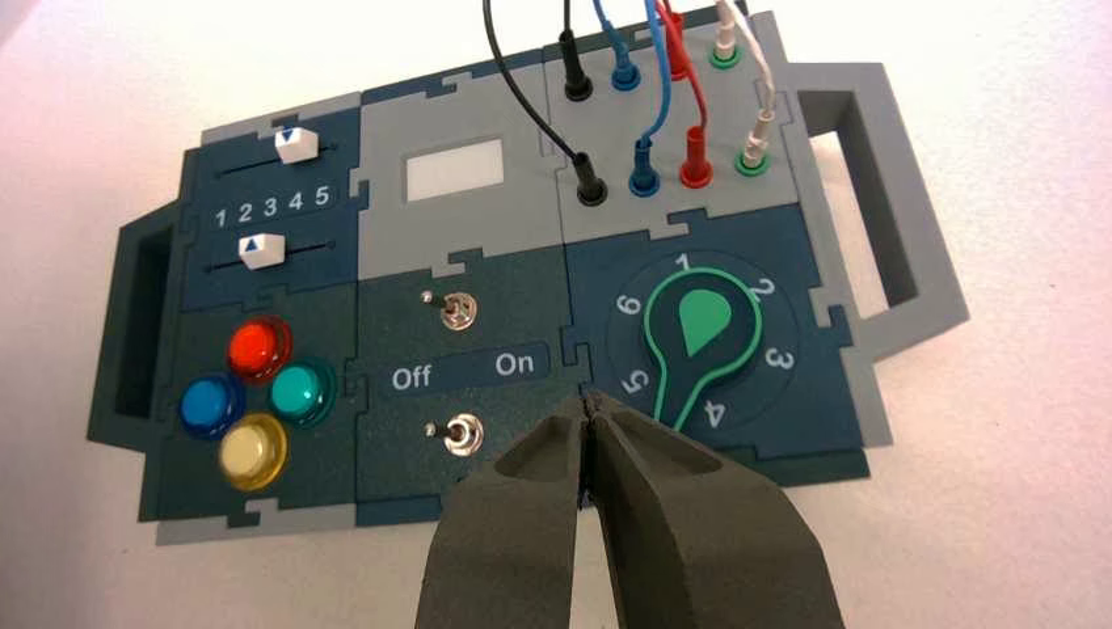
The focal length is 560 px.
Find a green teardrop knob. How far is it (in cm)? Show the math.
Position in the image: (698, 336)
Opposite edges: (648, 301), (724, 375)
Size in the image = sqrt((724 - 648)^2 + (375 - 301)^2) = 106 px
Actual size: about 3.7 cm
Depth = focal length * actual size / size in the image = 560 * 3.7 / 106 = 19.5 cm
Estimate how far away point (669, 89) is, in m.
0.177
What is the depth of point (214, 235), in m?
0.283
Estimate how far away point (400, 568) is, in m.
0.303
